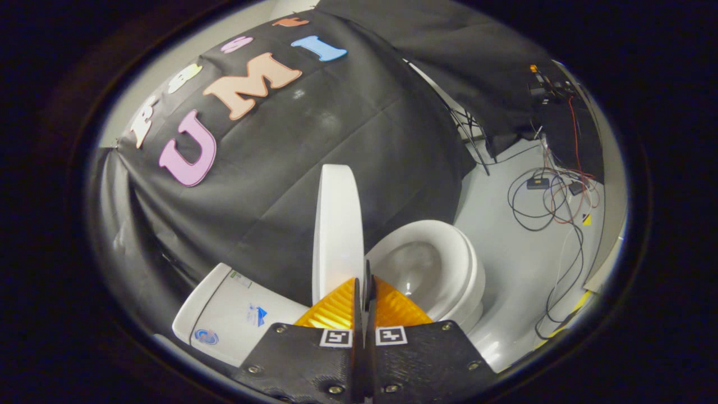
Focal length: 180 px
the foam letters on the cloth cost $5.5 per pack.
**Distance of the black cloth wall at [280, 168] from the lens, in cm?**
60.7 cm

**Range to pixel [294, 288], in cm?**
71.6 cm

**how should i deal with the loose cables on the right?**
avoid snagging or pulling them

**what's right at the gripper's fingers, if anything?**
an upright white panel, like a toilet lid

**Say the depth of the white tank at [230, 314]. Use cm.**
22.8 cm

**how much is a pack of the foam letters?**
a pack of the foam letters costs $5.5.

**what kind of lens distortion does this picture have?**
strong fisheye with dark edges

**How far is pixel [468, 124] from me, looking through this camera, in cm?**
96.6 cm

